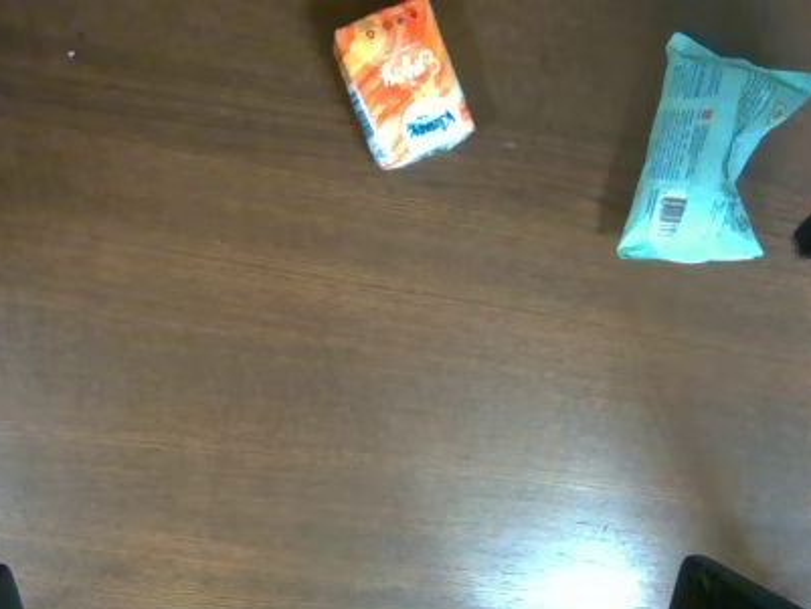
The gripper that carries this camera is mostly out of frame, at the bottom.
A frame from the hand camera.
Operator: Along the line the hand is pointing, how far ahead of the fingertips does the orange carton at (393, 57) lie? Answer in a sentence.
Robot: The forward distance from the fingertips along the gripper's axis to the orange carton at (393, 57) is 30.5 cm.
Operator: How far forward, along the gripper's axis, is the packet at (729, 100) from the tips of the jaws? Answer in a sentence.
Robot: Measured along the approach axis, the fingertips are short of the packet at (729, 100) by 32.2 cm.
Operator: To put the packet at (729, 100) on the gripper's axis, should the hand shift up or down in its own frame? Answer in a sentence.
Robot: In the gripper's frame, the vertical direction toward the packet at (729, 100) is up.
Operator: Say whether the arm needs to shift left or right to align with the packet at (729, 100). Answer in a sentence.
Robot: In this image, the packet at (729, 100) sits on the gripper's right.
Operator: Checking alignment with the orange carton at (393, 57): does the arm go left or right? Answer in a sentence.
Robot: Relative to the gripper, the orange carton at (393, 57) is on the right.
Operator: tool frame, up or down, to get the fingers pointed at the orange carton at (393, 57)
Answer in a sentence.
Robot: For pointing at the orange carton at (393, 57), the required vertical shift in the gripper frame is up.
